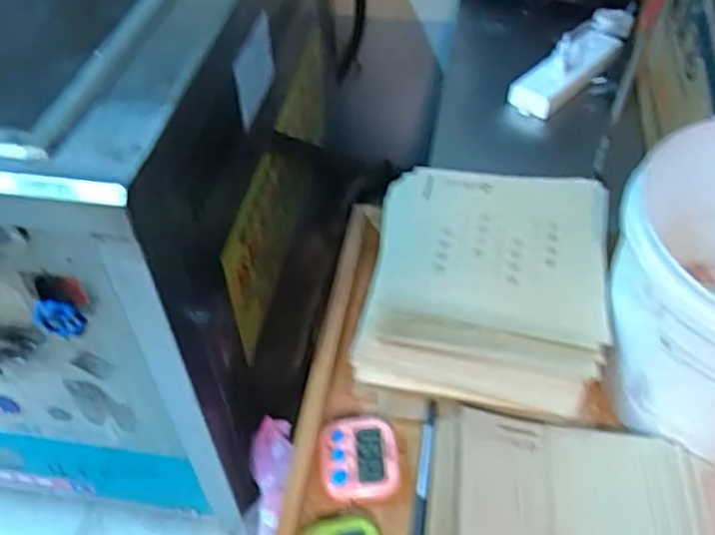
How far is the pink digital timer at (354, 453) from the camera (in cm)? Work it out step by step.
Opposite edges: (359, 416), (359, 502)
Real size ≈ 6.8 cm
Size in pixels = 502 − 416 = 86 px
Focal length ≈ 670 px
Depth = focal length × real size ÷ size in pixels = 670 × 6.8 ÷ 86 = 53.0 cm
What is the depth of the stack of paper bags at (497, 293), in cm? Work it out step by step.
Opposite edges: (354, 340), (610, 339)
Real size ≈ 21.5 cm
Size in pixels = √((610 − 354)² + (340 − 339)²) = 256 px
Depth = focal length × real size ÷ size in pixels = 670 × 21.5 ÷ 256 = 56.3 cm
